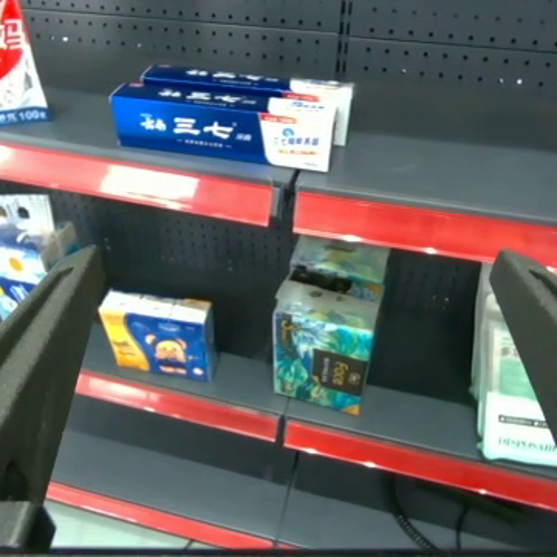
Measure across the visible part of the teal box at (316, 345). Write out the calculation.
Physical size ≈ 13.1 cm
Endpoints: (274, 336), (370, 358)
Size in pixels = √((370 − 274)² + (358 − 336)²) = 98 px
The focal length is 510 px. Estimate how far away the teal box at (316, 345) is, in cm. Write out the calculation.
Depth = focal length × physical size ÷ size in pixels = 510 × 13.1 ÷ 98 = 68.2 cm
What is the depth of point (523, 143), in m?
0.560
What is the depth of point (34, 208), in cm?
74.5
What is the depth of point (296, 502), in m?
1.029
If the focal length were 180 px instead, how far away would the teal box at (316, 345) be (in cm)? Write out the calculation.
Depth = focal length × physical size ÷ size in pixels = 180 × 13.1 ÷ 98 = 24.1 cm
